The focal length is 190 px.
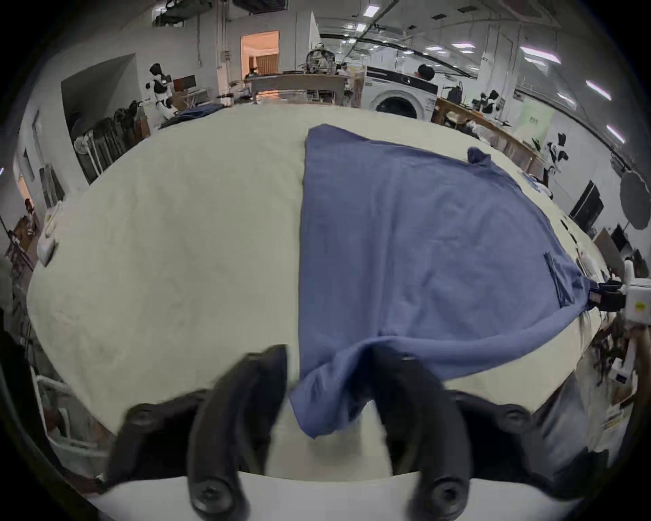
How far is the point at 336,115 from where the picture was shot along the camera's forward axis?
0.564 metres

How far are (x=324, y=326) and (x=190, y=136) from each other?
23.82 inches

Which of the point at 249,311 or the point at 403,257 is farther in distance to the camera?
the point at 403,257

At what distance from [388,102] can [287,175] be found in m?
1.480

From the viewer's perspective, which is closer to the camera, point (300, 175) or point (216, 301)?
point (216, 301)

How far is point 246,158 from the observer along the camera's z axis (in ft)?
0.926

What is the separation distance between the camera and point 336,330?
14.2 centimetres

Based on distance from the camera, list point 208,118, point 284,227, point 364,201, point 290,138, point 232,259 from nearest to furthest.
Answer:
1. point 232,259
2. point 284,227
3. point 364,201
4. point 290,138
5. point 208,118

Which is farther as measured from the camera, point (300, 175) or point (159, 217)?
point (300, 175)

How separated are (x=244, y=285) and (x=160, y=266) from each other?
96mm

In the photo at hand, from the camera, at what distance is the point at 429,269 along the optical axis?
0.598ft

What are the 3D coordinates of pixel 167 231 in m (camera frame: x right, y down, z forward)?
(-0.180, -0.034, 0.170)

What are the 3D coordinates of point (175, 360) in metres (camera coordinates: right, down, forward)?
(-0.115, 0.076, 0.105)

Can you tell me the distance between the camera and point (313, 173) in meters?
0.258

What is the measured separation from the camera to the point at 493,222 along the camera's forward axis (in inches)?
9.97

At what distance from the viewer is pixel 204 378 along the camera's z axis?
0.342ft

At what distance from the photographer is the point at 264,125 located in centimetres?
42.3

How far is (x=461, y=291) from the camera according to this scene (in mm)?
171

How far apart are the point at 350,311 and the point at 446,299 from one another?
0.100 metres

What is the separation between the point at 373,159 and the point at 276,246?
0.251m

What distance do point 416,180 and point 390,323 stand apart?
0.258m

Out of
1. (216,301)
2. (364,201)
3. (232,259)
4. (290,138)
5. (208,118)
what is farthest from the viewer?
(208,118)

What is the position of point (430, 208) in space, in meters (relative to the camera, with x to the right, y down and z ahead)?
(0.150, -0.075, 0.245)
